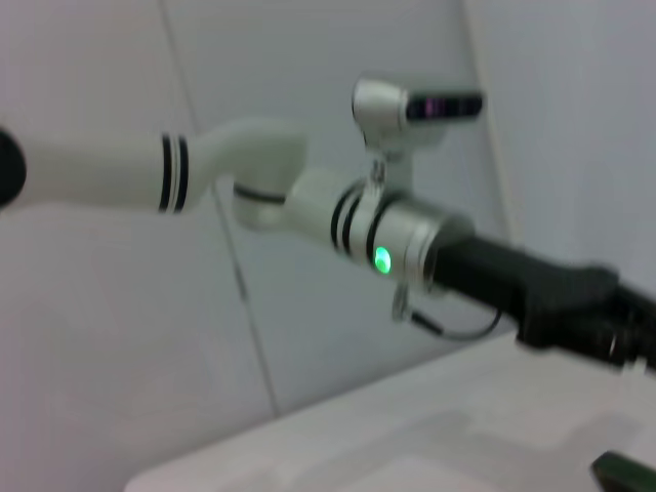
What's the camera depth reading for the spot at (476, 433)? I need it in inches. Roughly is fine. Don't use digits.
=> twenty-three inches
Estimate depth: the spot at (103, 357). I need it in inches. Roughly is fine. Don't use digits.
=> twenty-eight inches
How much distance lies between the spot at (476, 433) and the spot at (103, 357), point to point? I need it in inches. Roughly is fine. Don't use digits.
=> sixteen inches
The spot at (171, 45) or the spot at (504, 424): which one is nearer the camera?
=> the spot at (504, 424)
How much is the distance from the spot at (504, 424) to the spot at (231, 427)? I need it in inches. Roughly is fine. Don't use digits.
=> thirteen inches
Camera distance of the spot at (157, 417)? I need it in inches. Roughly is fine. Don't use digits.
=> twenty-nine inches
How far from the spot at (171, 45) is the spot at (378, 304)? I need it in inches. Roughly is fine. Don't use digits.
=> sixteen inches
